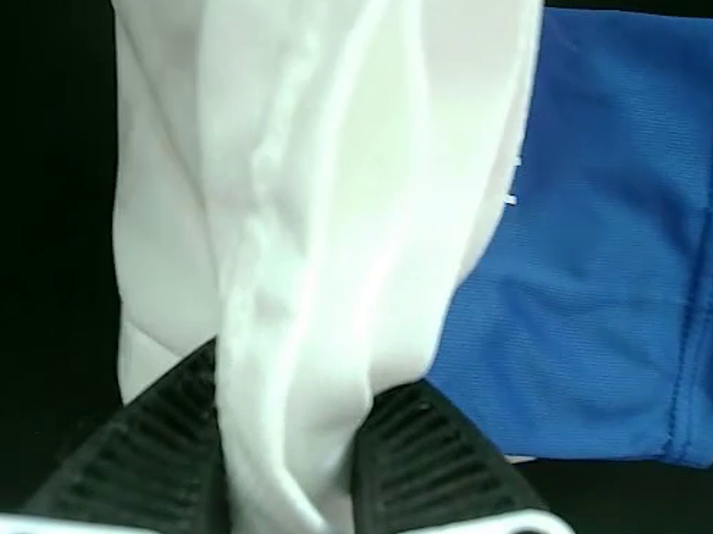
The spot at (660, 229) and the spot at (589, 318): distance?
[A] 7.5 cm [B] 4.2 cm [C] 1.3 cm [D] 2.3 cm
[B] 4.2 cm
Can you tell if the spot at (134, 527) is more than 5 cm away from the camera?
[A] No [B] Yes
[B] Yes
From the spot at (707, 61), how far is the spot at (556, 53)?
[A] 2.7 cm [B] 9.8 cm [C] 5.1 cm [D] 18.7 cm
[C] 5.1 cm
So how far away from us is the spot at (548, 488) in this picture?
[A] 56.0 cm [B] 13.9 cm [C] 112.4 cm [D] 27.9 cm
[D] 27.9 cm
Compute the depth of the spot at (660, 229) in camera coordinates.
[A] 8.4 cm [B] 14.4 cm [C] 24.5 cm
[C] 24.5 cm
